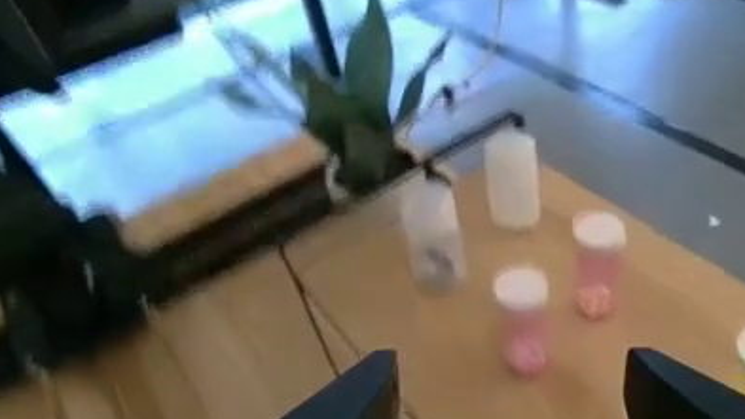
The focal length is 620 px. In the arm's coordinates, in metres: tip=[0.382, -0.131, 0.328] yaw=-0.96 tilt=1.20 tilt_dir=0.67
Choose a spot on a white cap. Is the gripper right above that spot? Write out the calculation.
White cap: at (520, 283)
Going straight down, the gripper lands: below the picture
Offset right in the picture ≈ -0.001 m
Offset up in the picture ≈ 0.148 m
Picture right, in the arm's axes = (cos(yaw), sin(yaw)) = (cos(-0.96), sin(-0.96)) = (0.574, -0.819)
Picture up, in the arm's axes = (-sin(yaw), cos(yaw)) = (0.819, 0.574)
Move = offset right × picture right + offset up × picture up = -0.001 × (0.574, -0.819) + 0.148 × (0.819, 0.574) = (0.121, 0.086) m
New position = tip + move = (0.382, -0.131) + (0.121, 0.086) = (0.503, -0.045) m
Distance to move = √(0.121² + 0.086²) = 0.148 m
Lined up (within 0.02 m)? 0.148 ≥ 0.02, so no
